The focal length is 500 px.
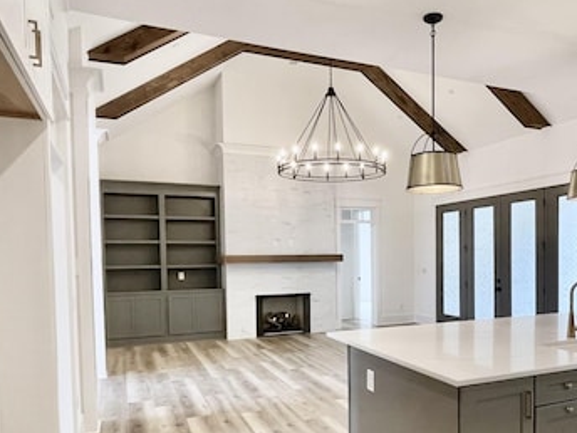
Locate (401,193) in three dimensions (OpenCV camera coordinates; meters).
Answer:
(2.29, -0.43, 9.84)

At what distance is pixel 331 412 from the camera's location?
4.18 meters

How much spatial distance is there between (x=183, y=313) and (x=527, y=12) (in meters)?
6.62

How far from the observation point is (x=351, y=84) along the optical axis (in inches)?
358

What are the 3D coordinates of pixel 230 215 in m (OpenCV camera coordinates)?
(-0.87, 0.03, 8.41)

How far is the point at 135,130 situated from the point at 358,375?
6.67 metres

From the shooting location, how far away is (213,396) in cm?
488

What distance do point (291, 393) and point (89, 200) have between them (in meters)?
2.51

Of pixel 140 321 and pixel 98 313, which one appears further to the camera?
pixel 140 321

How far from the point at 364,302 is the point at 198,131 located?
4645mm

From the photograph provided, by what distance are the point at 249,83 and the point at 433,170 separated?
5.89 metres

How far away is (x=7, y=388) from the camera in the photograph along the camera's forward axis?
238 centimetres

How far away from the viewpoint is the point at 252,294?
8.39 meters

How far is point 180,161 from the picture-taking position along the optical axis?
28.7 ft

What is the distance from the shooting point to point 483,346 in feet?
8.37

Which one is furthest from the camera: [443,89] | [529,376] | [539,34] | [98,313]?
[443,89]

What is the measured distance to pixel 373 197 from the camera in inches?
377

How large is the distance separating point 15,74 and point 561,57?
11.9 ft

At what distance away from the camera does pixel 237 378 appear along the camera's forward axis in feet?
18.3

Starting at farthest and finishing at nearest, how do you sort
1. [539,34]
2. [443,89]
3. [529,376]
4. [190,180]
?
[190,180]
[443,89]
[539,34]
[529,376]

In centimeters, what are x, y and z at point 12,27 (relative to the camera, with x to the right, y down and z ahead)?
(-82, -56, 175)

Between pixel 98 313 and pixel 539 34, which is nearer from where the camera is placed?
pixel 539 34

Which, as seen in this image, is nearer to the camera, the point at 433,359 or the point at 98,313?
the point at 433,359
